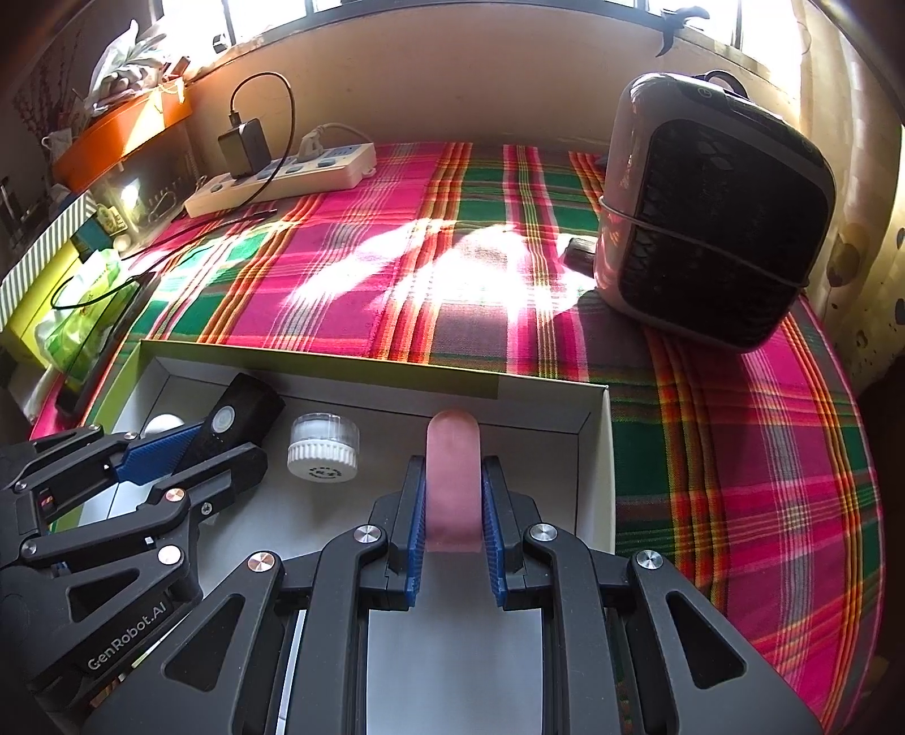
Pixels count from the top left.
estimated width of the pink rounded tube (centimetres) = 1.7
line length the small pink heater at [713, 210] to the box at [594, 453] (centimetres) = 11.1
